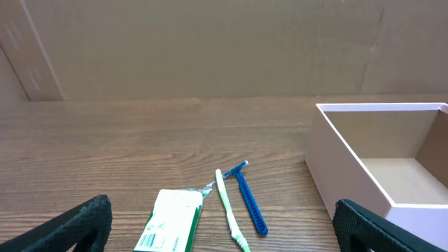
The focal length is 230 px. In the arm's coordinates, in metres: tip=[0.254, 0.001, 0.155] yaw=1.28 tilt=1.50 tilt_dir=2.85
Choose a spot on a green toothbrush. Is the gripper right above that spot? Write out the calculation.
Green toothbrush: pixel (236, 235)
Going straight down, the gripper lands: below the image
Offset right in the image ≈ 0.014 m
Offset up in the image ≈ 0.094 m
Image right, in the arm's axes = (cos(yaw), sin(yaw)) = (cos(1.28), sin(1.28)) = (0.287, 0.958)
Image up, in the arm's axes = (-sin(yaw), cos(yaw)) = (-0.958, 0.287)
Move = offset right × image right + offset up × image up = 0.014 × (0.287, 0.958) + 0.094 × (-0.958, 0.287) = (-0.086, 0.040) m
Target = tip + move = (0.254, 0.001) + (-0.086, 0.040) = (0.168, 0.041) m
Length of the move = √((-0.086)² + 0.040²) = 0.095 m
Lined up (within 0.02 m)? 0.095 ≥ 0.02, so no
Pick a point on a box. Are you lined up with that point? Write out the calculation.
Box: pixel (376, 155)
Going straight down, the gripper lands: below the image
Offset right in the image ≈ 0.254 m
Offset up in the image ≈ 0.237 m
Image right, in the arm's axes = (cos(yaw), sin(yaw)) = (cos(1.28), sin(1.28)) = (0.287, 0.958)
Image up, in the arm's axes = (-sin(yaw), cos(yaw)) = (-0.958, 0.287)
Move = offset right × image right + offset up × image up = 0.254 × (0.287, 0.958) + 0.237 × (-0.958, 0.287) = (-0.154, 0.311) m
Target = tip + move = (0.254, 0.001) + (-0.154, 0.311) = (0.100, 0.312) m
Length of the move = √((-0.154)² + 0.311²) = 0.347 m
Lined up (within 0.02 m)? 0.347 ≥ 0.02, so no
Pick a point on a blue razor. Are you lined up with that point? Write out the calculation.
Blue razor: pixel (235, 171)
Going straight down, the gripper lands: below the image
Offset right in the image ≈ 0.017 m
Offset up in the image ≈ 0.202 m
Image right, in the arm's axes = (cos(yaw), sin(yaw)) = (cos(1.28), sin(1.28)) = (0.287, 0.958)
Image up, in the arm's axes = (-sin(yaw), cos(yaw)) = (-0.958, 0.287)
Move = offset right × image right + offset up × image up = 0.017 × (0.287, 0.958) + 0.202 × (-0.958, 0.287) = (-0.189, 0.074) m
Target = tip + move = (0.254, 0.001) + (-0.189, 0.074) = (0.065, 0.075) m
Length of the move = √((-0.189)² + 0.074²) = 0.203 m
Lined up (within 0.02 m)? 0.203 ≥ 0.02, so no
